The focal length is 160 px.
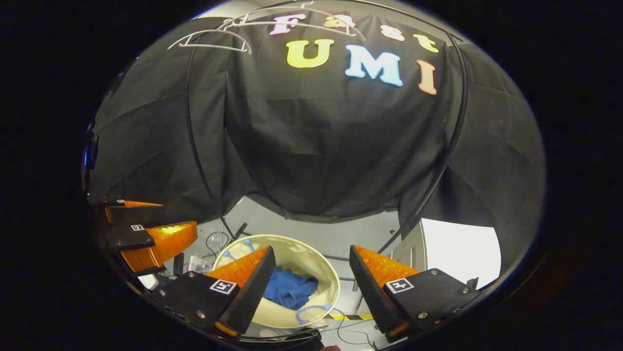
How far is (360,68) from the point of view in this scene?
605 millimetres

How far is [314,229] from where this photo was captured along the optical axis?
109.8cm

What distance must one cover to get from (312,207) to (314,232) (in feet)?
0.689

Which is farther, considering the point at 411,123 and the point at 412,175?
the point at 412,175

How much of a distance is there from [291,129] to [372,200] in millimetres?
786

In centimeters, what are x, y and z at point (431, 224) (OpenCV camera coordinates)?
(41.0, 17.5, 39.9)

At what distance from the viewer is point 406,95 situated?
645 mm

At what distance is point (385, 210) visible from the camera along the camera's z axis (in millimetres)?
1174

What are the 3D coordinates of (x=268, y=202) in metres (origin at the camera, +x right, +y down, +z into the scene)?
(-0.324, 0.196, 1.106)

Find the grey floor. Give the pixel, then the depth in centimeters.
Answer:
(341, 234), 105.6 centimeters

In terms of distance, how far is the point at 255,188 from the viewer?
3.498 feet

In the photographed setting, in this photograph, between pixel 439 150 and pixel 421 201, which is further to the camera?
pixel 439 150

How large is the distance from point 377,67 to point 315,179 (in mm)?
874

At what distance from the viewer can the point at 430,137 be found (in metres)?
0.776

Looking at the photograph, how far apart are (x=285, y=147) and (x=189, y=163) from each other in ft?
2.193

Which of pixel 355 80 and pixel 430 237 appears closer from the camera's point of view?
pixel 430 237

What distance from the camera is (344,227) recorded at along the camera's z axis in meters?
1.104

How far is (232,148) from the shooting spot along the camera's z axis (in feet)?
3.070
